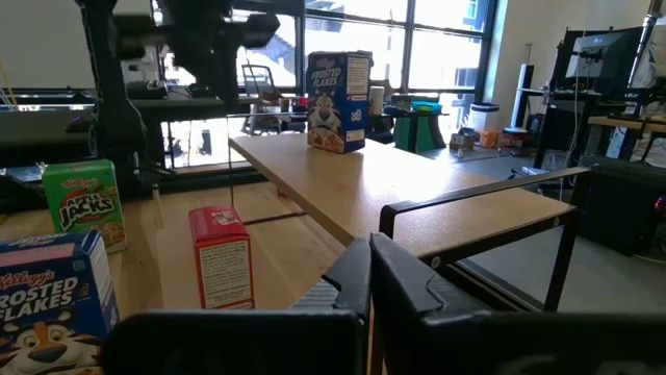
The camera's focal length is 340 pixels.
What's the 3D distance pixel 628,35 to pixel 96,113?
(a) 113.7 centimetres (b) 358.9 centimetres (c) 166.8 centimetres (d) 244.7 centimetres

b

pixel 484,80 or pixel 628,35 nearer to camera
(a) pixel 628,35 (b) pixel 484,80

a

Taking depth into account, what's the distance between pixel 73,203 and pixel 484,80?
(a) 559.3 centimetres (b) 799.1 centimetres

a

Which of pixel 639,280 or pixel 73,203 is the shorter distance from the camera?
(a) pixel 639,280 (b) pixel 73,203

b

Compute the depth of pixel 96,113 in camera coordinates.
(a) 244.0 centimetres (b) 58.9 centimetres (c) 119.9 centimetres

b

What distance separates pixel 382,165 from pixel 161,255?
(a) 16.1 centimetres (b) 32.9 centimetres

b

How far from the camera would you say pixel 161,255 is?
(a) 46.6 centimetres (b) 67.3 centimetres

a

